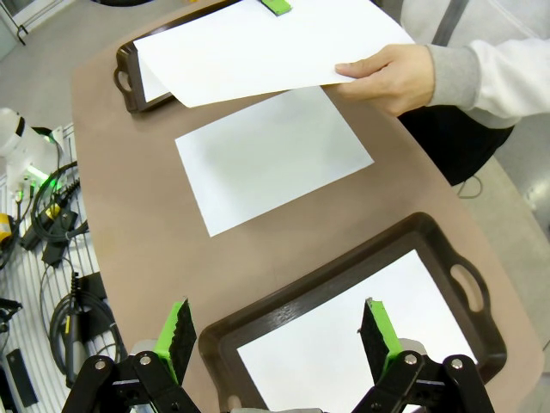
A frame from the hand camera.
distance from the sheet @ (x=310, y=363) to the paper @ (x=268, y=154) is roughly 33.8 centimeters
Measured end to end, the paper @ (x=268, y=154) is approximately 29.3 centimeters.
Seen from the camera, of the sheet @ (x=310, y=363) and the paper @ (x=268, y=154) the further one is the paper.
